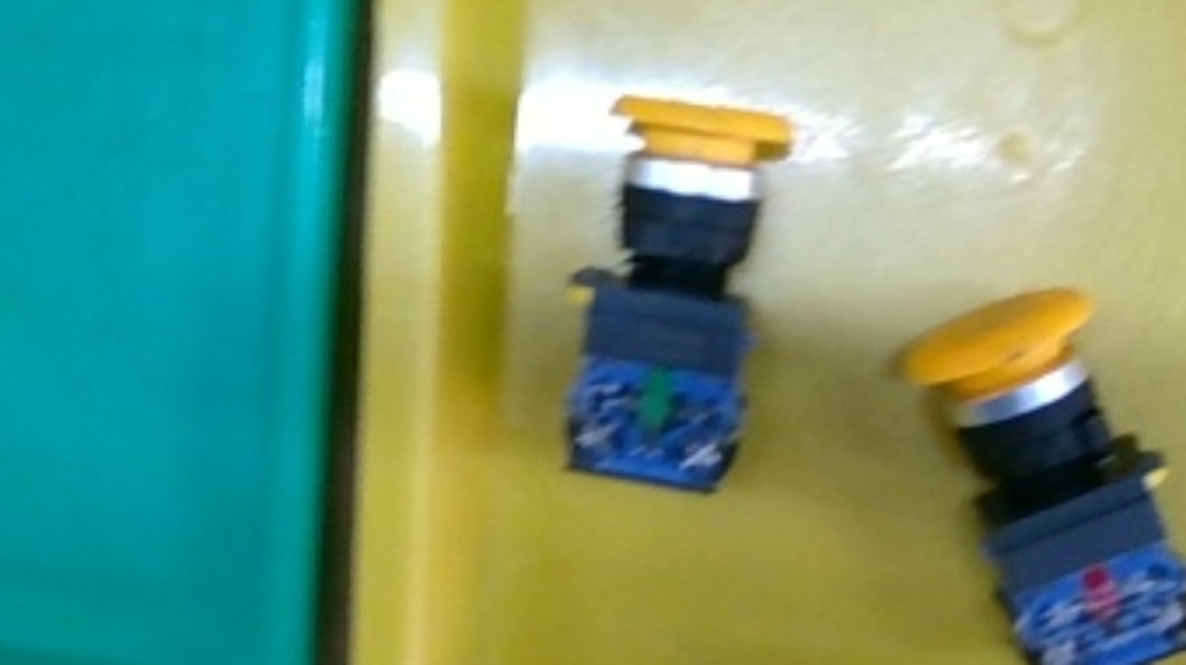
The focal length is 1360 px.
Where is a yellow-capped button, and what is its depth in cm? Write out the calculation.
Location: (1009, 341)
Opposite edges: (917, 382), (1094, 307)
Span in the image = sqrt((1094 - 917)**2 + (382 - 307)**2) = 192 px
Actual span ~ 3.7 cm
Distance = focal length * actual span / span in the image = 1360 * 3.7 / 192 = 26.2 cm
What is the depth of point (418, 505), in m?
0.293
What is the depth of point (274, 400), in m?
0.297
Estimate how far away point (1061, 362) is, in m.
0.270
